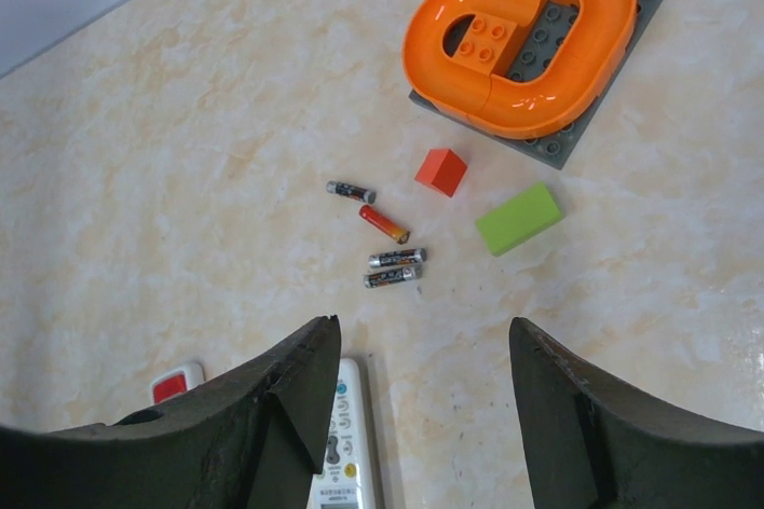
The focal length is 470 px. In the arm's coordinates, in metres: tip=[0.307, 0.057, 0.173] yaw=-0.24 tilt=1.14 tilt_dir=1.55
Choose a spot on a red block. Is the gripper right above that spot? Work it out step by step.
Red block: at (444, 167)
Going straight down, the gripper lands at: (535, 345)
Error right in the picture ~ -0.046 m
Error up in the picture ~ 0.113 m
Picture right, in the arm's axes = (cos(yaw), sin(yaw)) = (cos(-0.24), sin(-0.24)) = (0.971, -0.238)
Picture up, in the arm's axes = (-sin(yaw), cos(yaw)) = (0.238, 0.971)
Move = error right * picture right + error up * picture up = -0.046 * (0.971, -0.238) + 0.113 * (0.238, 0.971) = (-0.018, 0.121) m
Target = tip + move = (0.307, 0.057) + (-0.018, 0.121) = (0.289, 0.178) m
Length of the move = sqrt((-0.018)**2 + 0.121**2) = 0.122 m
Lined up (within 0.02 m)? 0.122 >= 0.02, so no
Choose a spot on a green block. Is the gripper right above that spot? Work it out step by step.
Green block: at (529, 212)
Going straight down, the gripper lands at: (535, 345)
Error right in the picture ~ 0.004 m
Error up in the picture ~ 0.080 m
Picture right, in the arm's axes = (cos(yaw), sin(yaw)) = (cos(-0.24), sin(-0.24)) = (0.971, -0.238)
Picture up, in the arm's axes = (-sin(yaw), cos(yaw)) = (0.238, 0.971)
Move = error right * picture right + error up * picture up = 0.004 * (0.971, -0.238) + 0.080 * (0.238, 0.971) = (0.023, 0.077) m
Target = tip + move = (0.307, 0.057) + (0.023, 0.077) = (0.330, 0.134) m
Length of the move = sqrt(0.023**2 + 0.077**2) = 0.080 m
Lined up (within 0.02 m)? 0.080 >= 0.02, so no
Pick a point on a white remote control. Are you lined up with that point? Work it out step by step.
White remote control: at (345, 484)
Going straight down, the gripper lands at: (535, 345)
Error right in the picture ~ -0.124 m
Error up in the picture ~ -0.089 m
Picture right, in the arm's axes = (cos(yaw), sin(yaw)) = (cos(-0.24), sin(-0.24)) = (0.971, -0.238)
Picture up, in the arm's axes = (-sin(yaw), cos(yaw)) = (0.238, 0.971)
Move = error right * picture right + error up * picture up = -0.124 * (0.971, -0.238) + (-0.089) * (0.238, 0.971) = (-0.142, -0.057) m
Target = tip + move = (0.307, 0.057) + (-0.142, -0.057) = (0.165, 0.000) m
Length of the move = sqrt((-0.142)**2 + (-0.057)**2) = 0.153 m
Lined up (within 0.02 m)? 0.153 >= 0.02, so no
